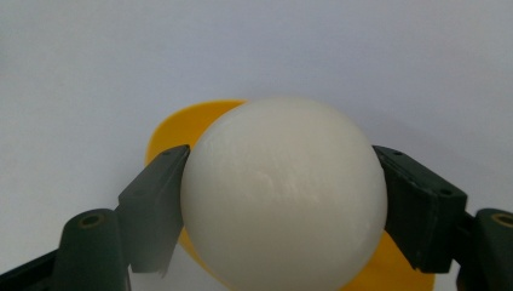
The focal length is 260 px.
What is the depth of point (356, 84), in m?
0.180
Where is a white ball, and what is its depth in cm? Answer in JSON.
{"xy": [283, 189], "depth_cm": 7.0}
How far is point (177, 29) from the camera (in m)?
0.222
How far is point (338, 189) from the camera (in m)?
0.072
